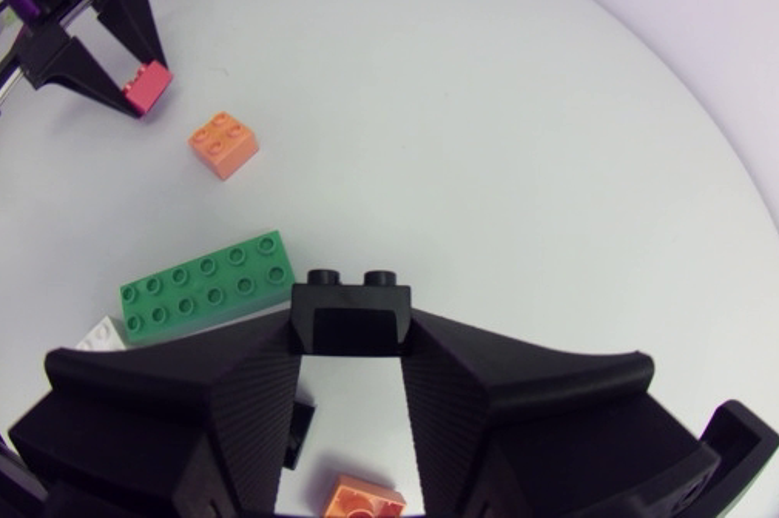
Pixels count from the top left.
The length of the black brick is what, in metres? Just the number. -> 0.034
